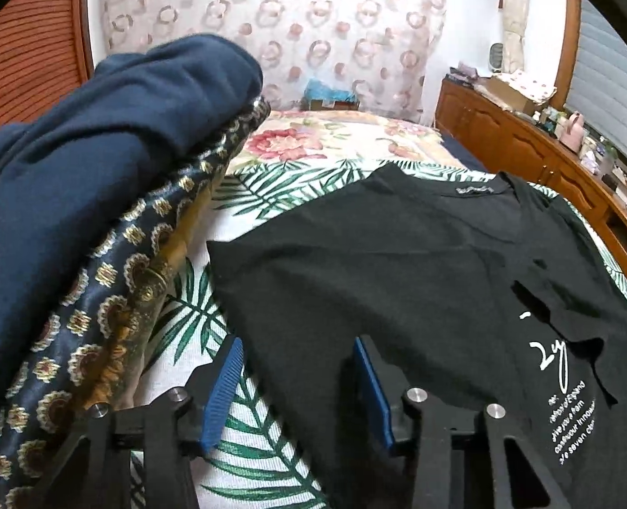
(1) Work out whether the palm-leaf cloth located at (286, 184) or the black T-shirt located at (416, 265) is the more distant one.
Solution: the palm-leaf cloth
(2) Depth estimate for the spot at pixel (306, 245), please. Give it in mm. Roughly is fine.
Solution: 167 mm
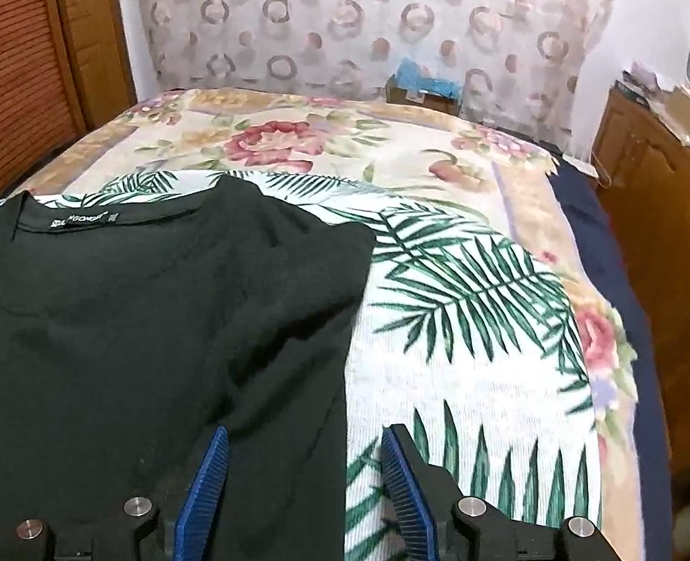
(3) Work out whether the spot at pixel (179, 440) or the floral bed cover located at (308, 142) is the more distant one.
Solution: the floral bed cover located at (308, 142)
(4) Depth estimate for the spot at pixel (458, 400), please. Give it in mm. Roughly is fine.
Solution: 112 mm
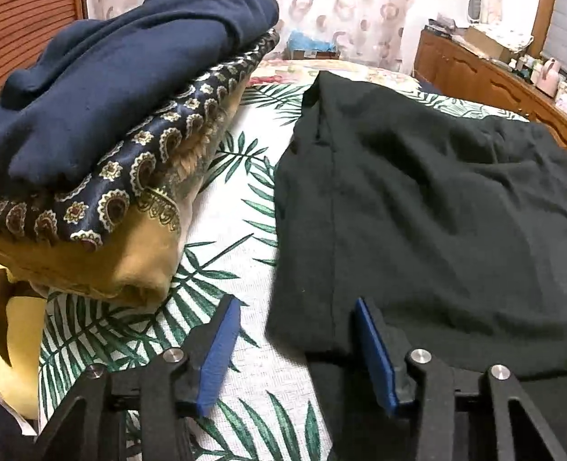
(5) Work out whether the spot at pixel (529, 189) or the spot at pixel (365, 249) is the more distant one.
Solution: the spot at pixel (529, 189)
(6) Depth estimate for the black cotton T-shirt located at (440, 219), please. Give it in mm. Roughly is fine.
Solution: 148 mm
